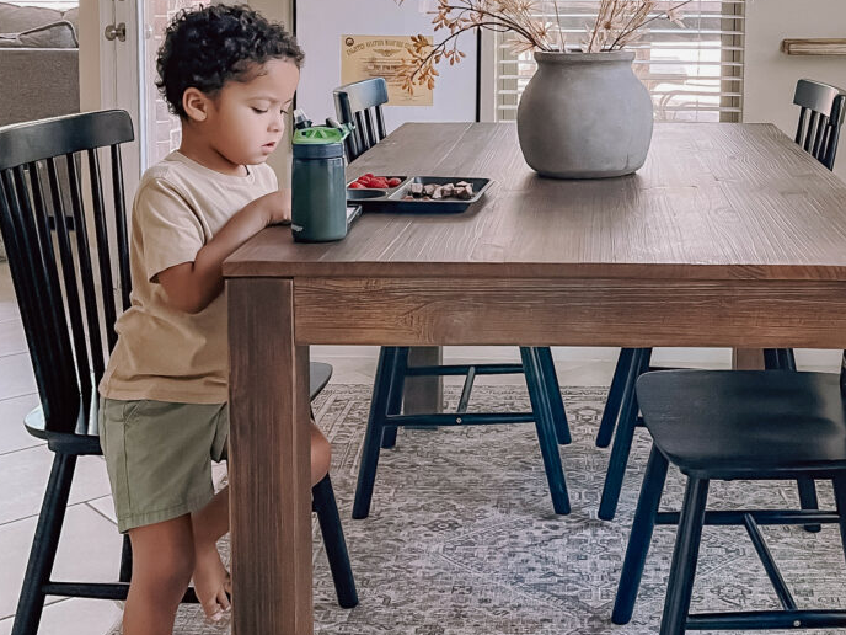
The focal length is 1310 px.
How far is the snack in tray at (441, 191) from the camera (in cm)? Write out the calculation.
Endpoints: (408, 189), (475, 191)
Real size ≈ 10.0 cm
Apparent size = √((475 - 408)² + (191 - 189)²) = 67 px
Depth = focal length × real size / apparent size = 1310 × 10.0 / 67 = 195.5 cm
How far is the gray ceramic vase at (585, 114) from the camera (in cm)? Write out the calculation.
Endpoints: (516, 117), (654, 117)
Real size ≈ 22.9 cm
Apparent size = 654 - 516 = 138 px
Depth = focal length × real size / apparent size = 1310 × 22.9 / 138 = 217.4 cm
